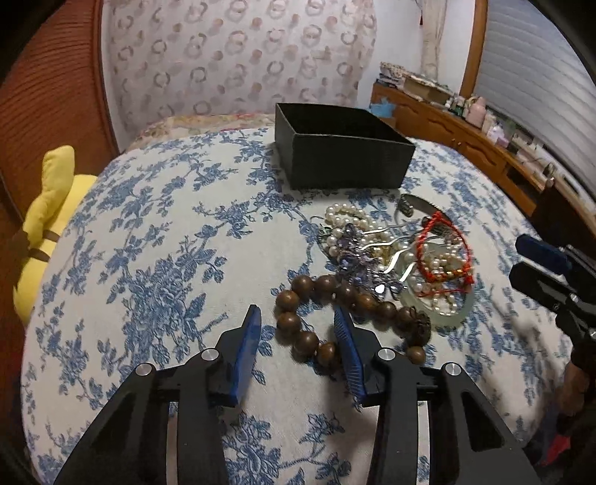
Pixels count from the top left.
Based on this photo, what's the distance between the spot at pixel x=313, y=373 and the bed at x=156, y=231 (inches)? 6.4
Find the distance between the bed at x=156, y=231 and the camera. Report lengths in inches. 6.6
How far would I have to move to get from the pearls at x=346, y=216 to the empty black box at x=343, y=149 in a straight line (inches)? 2.4
